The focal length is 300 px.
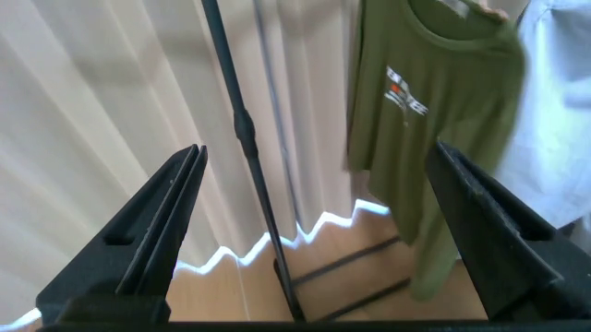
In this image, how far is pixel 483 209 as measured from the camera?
13.2 cm

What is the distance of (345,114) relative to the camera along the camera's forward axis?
75.1 centimetres

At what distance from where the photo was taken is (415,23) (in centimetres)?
43.7

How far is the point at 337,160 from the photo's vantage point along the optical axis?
2.856 feet

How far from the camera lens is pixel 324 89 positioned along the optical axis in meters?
0.722

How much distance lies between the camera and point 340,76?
68.3 cm

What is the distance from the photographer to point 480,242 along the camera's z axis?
0.133 metres

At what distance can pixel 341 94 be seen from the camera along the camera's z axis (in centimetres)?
71.1
